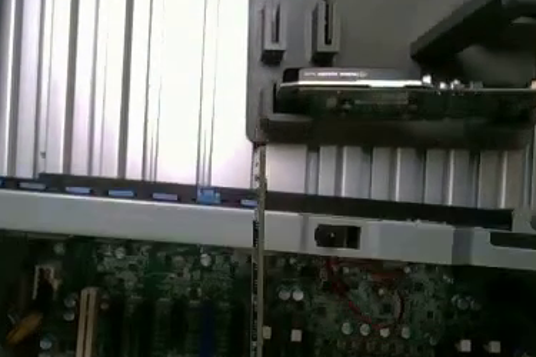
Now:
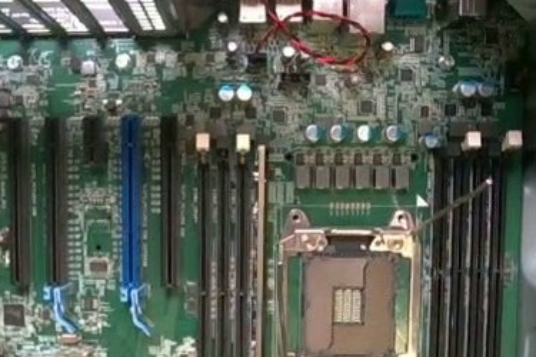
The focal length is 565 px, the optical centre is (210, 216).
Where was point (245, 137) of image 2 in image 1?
[298, 332]
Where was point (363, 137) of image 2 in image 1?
[384, 334]
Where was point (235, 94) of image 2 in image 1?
[291, 295]
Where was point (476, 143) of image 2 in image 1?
[467, 349]
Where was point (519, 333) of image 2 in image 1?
out of view
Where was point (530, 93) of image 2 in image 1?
[508, 309]
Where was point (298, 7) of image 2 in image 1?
hidden
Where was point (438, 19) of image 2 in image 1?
hidden
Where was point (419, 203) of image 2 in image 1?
out of view
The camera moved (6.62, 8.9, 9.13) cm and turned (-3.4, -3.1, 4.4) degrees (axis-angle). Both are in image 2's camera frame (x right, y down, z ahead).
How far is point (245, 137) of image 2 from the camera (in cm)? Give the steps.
In image 1: (298, 332)
Lens distortion: small
Without the rotation = (298, 332) rotated by (3.4, 3.1, -4.4) degrees = (336, 290)
Shift in y = 290 - 137 = 153 px
Pixels from centre = 290 - 216 = 74 px
Depth = (focal length × move down - pixels from centre × move ahead) / shift = (565 × 8.9 - 74 × 9.13) / 153 = (5028.5 - 675.62) / 153 = 4352.88 / 153 = 28.5 cm
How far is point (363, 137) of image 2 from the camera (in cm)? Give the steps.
In image 1: (384, 334)
Lens distortion: small
Without the rotation = (384, 334) rotated by (3.4, 3.1, -4.4) degrees = (424, 286)
Shift in y = 286 - 137 = 149 px
Pixels from centre = 286 - 216 = 70 px
Depth = (focal length × move down - pixels from centre × move ahead) / shift = (565 × 8.9 - 70 × 9.13) / 149 = (5028.5 - 639.1) / 149 = 4389.4 / 149 = 29.5 cm
